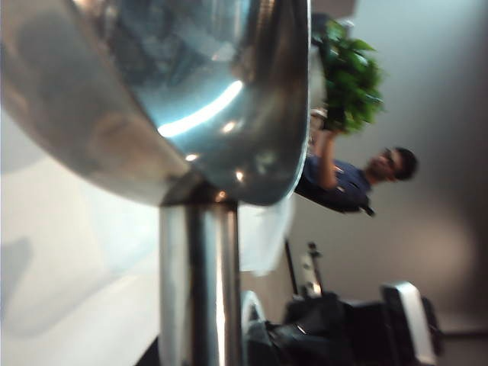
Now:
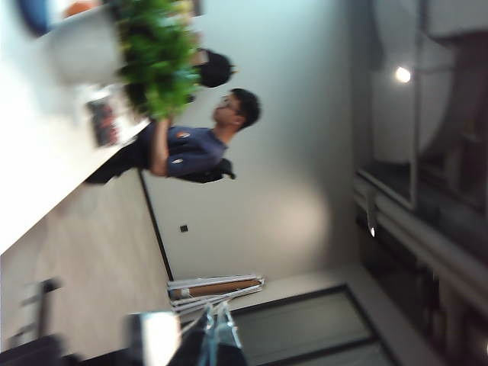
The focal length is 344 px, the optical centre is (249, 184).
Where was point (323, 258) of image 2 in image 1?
[469, 301]
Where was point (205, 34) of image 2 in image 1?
hidden
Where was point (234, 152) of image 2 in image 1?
hidden
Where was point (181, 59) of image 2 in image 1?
[372, 88]
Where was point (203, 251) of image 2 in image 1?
[331, 274]
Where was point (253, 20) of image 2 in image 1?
[398, 48]
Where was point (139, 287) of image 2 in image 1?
[273, 298]
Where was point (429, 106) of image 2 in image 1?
out of view
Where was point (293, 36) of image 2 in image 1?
[441, 59]
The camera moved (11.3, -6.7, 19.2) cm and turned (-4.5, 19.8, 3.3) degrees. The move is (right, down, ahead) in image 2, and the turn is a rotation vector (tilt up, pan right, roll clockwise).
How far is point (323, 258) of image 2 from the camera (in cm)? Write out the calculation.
In image 1: (469, 301)
Lens distortion: small
With the camera's turn undone = (469, 301) rotated by (4.5, -19.8, -3.3) degrees = (329, 250)
Shift in y = 250 - 258 = -8 px, too small to triangulate
Estimated depth ≈ 443.2 cm
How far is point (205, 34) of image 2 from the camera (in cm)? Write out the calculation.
In image 1: hidden, so can't triangulate
Estimated depth ≈ 326.0 cm
